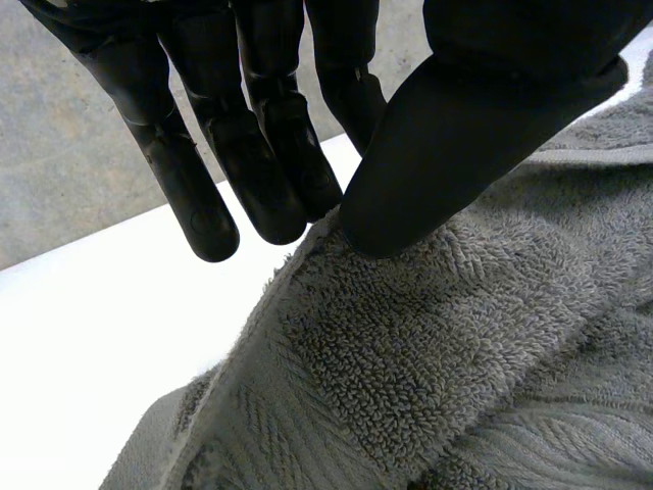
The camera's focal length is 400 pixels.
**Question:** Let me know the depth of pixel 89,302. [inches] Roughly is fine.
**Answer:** Roughly 16 in.

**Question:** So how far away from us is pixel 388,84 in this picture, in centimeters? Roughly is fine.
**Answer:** I'd say 68 cm.

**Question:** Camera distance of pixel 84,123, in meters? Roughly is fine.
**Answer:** It's roughly 0.55 m from the lens.

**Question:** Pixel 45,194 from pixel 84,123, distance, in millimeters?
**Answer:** 116 mm

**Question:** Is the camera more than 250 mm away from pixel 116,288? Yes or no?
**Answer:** Yes

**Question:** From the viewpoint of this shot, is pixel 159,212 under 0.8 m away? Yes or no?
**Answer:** Yes

